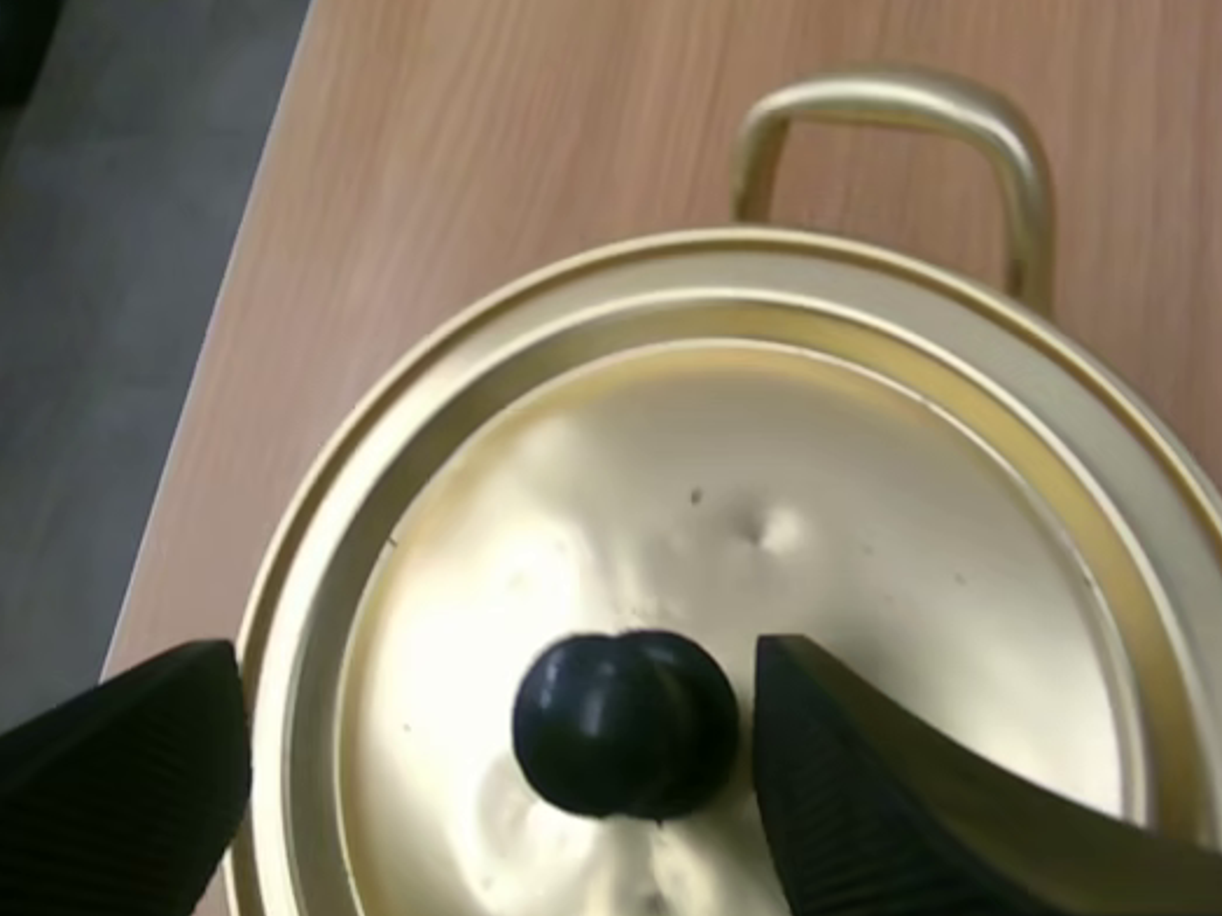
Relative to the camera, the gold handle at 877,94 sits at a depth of thirteen centimetres.
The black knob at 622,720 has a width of two centimetres.
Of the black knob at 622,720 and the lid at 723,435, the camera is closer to the black knob.
